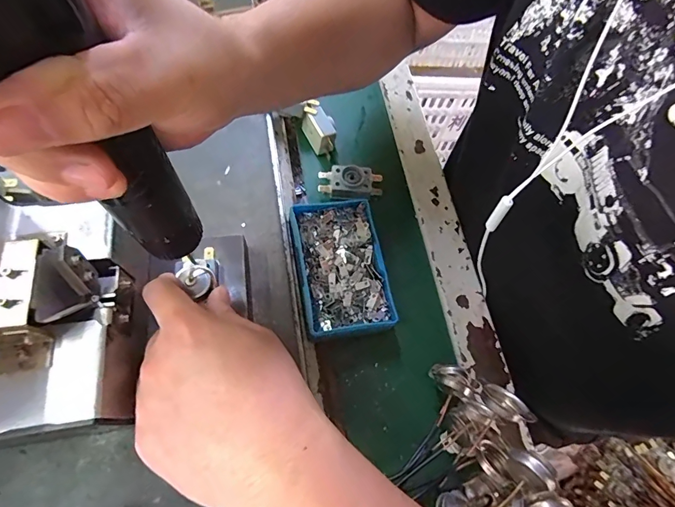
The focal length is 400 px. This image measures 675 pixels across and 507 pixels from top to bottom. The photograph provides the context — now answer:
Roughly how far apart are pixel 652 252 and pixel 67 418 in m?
0.302

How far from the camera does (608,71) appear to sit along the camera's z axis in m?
0.215

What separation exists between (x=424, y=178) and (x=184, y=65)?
0.295m

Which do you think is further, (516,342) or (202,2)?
(202,2)

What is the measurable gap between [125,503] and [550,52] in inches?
15.12

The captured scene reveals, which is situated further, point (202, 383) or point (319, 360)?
point (319, 360)

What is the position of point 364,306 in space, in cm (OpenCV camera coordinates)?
(2.2, 4.3, 32.6)

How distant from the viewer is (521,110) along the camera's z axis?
0.929 ft

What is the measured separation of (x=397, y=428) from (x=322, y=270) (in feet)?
0.455

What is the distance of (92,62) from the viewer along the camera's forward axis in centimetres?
10.9

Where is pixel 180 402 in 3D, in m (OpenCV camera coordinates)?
(-0.072, 0.068, 0.184)

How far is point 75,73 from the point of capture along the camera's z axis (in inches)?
4.16

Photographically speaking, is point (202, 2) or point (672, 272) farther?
point (202, 2)

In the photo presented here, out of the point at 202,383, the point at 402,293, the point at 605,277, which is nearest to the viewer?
the point at 202,383

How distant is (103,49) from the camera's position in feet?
0.370

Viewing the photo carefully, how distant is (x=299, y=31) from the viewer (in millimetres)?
213

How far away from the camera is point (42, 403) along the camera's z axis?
0.636 ft

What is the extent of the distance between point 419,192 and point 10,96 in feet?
1.086

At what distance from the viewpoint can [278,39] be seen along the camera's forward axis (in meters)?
0.199

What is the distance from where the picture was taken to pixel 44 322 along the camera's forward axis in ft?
0.631

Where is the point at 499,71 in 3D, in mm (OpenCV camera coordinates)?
(115, -129, 283)

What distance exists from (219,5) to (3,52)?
322 mm

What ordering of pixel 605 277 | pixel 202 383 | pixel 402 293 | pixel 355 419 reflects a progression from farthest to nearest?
pixel 402 293, pixel 355 419, pixel 605 277, pixel 202 383
